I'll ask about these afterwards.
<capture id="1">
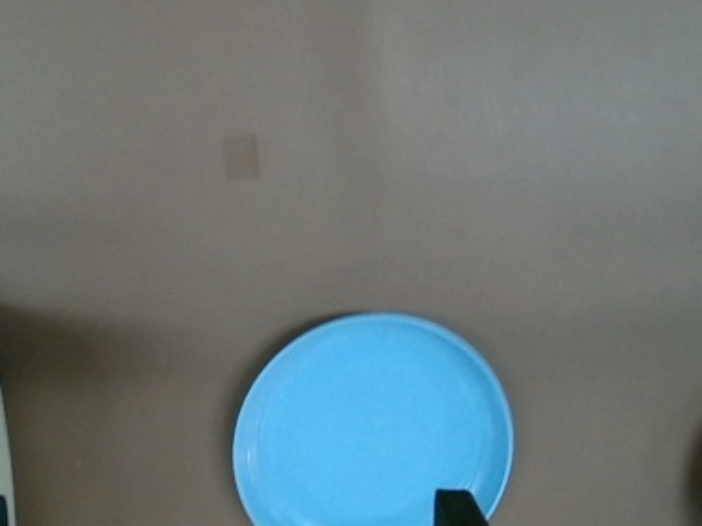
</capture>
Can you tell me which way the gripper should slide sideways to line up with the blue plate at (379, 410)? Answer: right
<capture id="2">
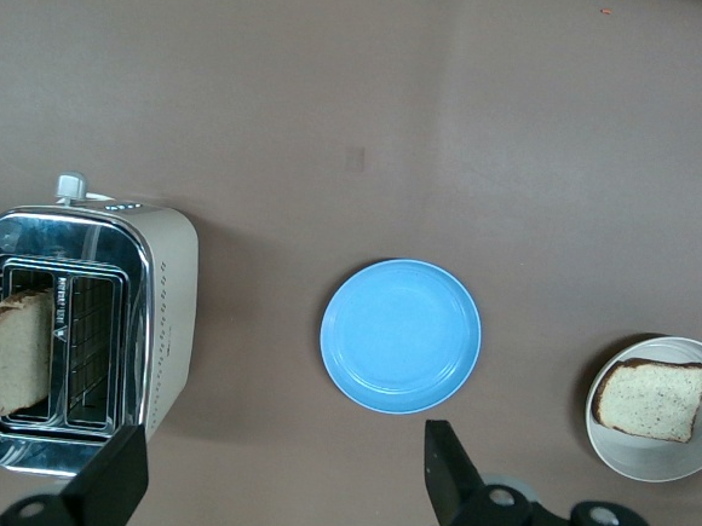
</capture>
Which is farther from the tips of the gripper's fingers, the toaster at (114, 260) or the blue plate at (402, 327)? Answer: the blue plate
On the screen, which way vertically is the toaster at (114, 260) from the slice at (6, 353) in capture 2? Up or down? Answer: up
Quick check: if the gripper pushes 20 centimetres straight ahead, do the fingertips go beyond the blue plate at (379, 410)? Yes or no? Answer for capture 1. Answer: no
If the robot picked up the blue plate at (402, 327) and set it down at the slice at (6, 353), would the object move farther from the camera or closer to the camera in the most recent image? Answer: closer
